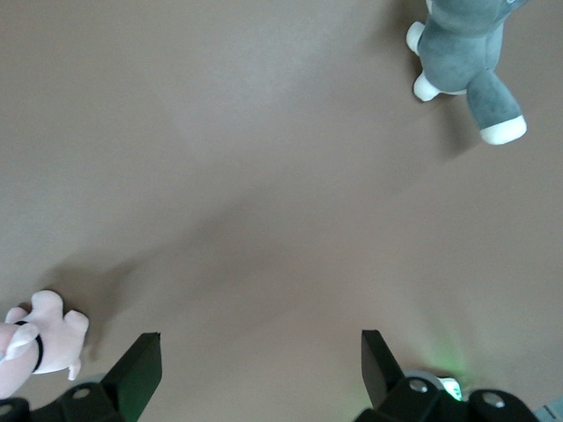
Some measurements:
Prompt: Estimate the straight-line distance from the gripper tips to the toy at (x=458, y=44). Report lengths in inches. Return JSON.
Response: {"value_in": 17.1}

